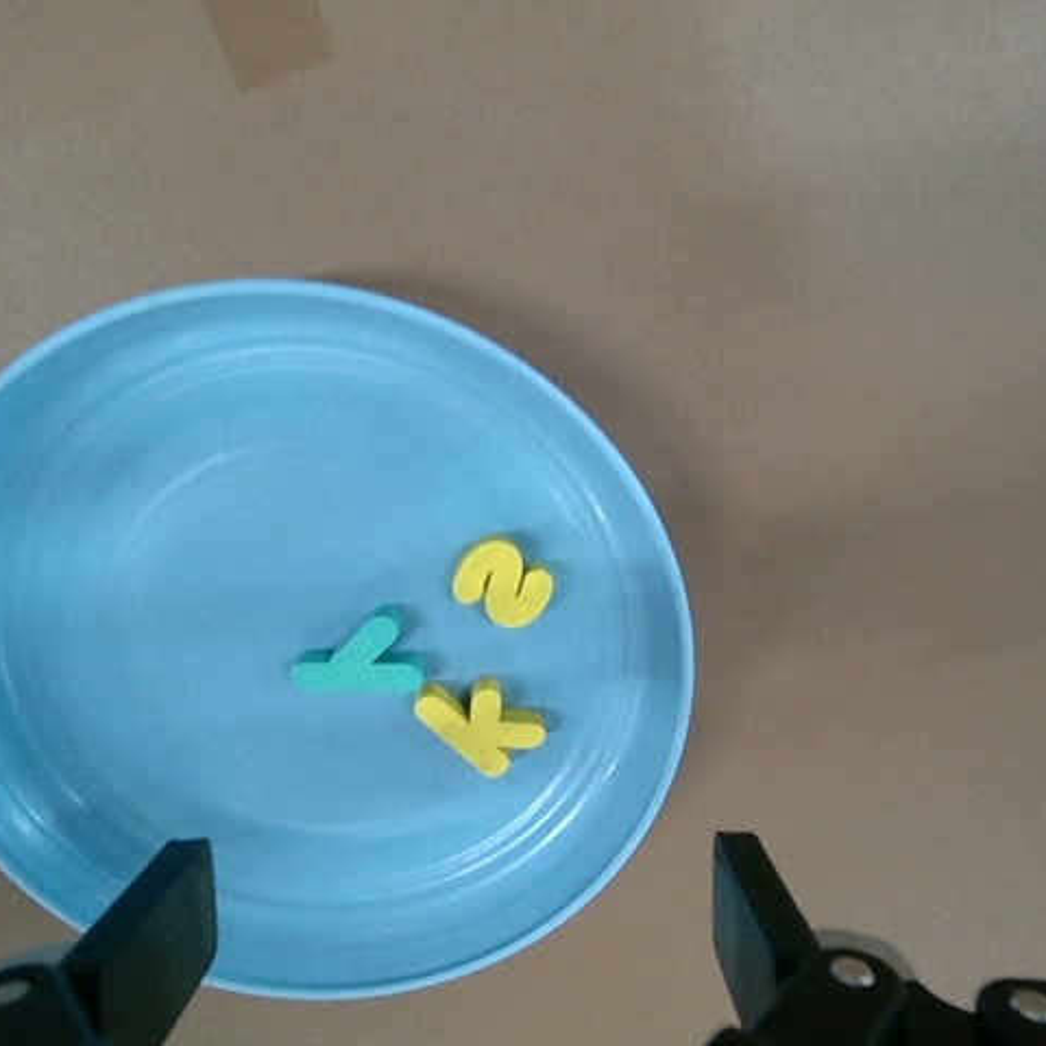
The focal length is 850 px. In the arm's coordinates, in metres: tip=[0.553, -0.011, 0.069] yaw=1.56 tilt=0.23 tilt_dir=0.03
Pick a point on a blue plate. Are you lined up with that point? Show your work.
Blue plate: at (225, 469)
Spot straight below the gripper: (480, 681)
Offset right in the image ≈ -0.064 m
Offset up in the image ≈ 0.059 m
Image right, in the arm's axes = (cos(yaw), sin(yaw)) = (cos(1.56), sin(1.56)) = (0.011, 1.000)
Image up, in the arm's axes = (-sin(yaw), cos(yaw)) = (-1.000, 0.011)
Move = offset right × image right + offset up × image up = -0.064 × (0.011, 1.000) + 0.059 × (-1.000, 0.011) = (-0.060, -0.063) m
Target = tip + move = (0.553, -0.011) + (-0.060, -0.063) = (0.493, -0.074) m
Length of the move = √((-0.060)² + (-0.063)²) = 0.087 m
Lined up (within 0.02 m)? 0.087 ≥ 0.02, so no
